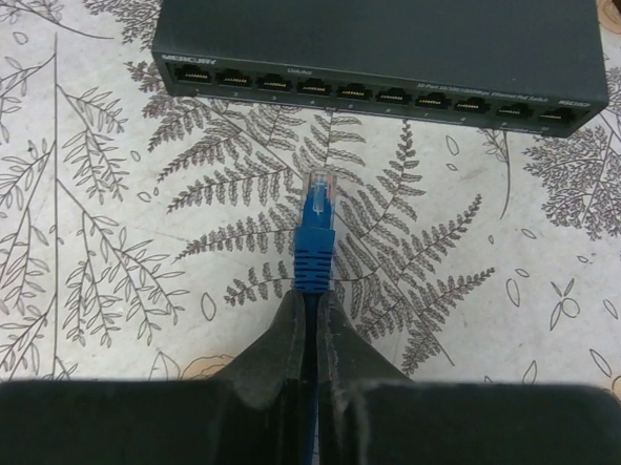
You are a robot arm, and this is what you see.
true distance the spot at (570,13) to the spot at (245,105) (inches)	4.9
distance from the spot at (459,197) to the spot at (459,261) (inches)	1.0
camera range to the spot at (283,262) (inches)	6.2
